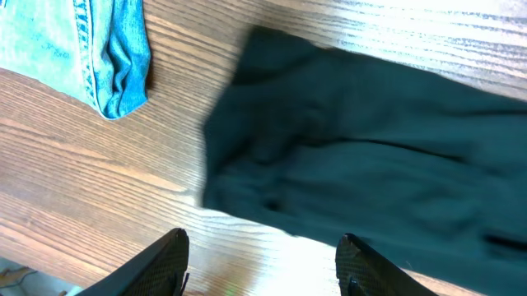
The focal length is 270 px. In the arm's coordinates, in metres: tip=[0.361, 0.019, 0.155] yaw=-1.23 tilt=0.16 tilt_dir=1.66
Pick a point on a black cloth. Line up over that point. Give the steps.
Black cloth: at (363, 148)
Going straight down, the gripper lands at: (292, 114)
Error right in the image ≈ 0.067 m
Error up in the image ≈ -0.027 m
Image right, in the arm's axes = (cos(yaw), sin(yaw)) = (cos(-1.23), sin(-1.23)) = (0.334, -0.942)
Image up, in the arm's axes = (-sin(yaw), cos(yaw)) = (0.942, 0.334)
Move = error right × image right + error up × image up = 0.067 × (0.334, -0.942) + (-0.027) × (0.942, 0.334) = (-0.003, -0.072) m
Goal = tip + move = (0.361, 0.019) + (-0.003, -0.072) = (0.358, -0.053) m
Length of the move = √((-0.003)² + (-0.072)²) = 0.072 m
Already lined up (within 0.02 m)? 0.072 ≥ 0.02, so no
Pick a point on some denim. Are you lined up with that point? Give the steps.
Denim: at (74, 42)
Going straight down, the gripper lands at: (292, 114)
Error right in the image ≈ -0.172 m
Error up in the image ≈ 0.060 m
Image right, in the arm's axes = (cos(yaw), sin(yaw)) = (cos(-1.23), sin(-1.23)) = (0.334, -0.942)
Image up, in the arm's axes = (-sin(yaw), cos(yaw)) = (0.942, 0.334)
Move = error right × image right + error up × image up = -0.172 × (0.334, -0.942) + 0.060 × (0.942, 0.334) = (-0.001, 0.182) m
Goal = tip + move = (0.361, 0.019) + (-0.001, 0.182) = (0.360, 0.201) m
Length of the move = √((-0.001)² + 0.182²) = 0.182 m
Lined up (within 0.02 m)? 0.182 ≥ 0.02, so no
